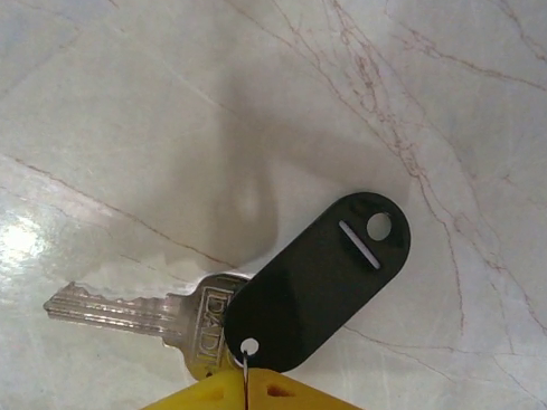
How far off is the black oval plastic tag seen at (302, 285) from whoever took this picture (inches)? No need to be exact.
4

What's the camera's distance to the spot at pixel (196, 236) (inches)? No need to be exact.
4

How far off is the spot at pixel (182, 248) from whoever took this picture (inches)? No need to be exact.
4

Looking at this photo, what's the depth of the spot at pixel (125, 60) (inches)? No need to be exact.
3

Which one is more distant from the lens: the spot at pixel (142, 64) or the spot at pixel (496, 305)?
spot at pixel (496, 305)

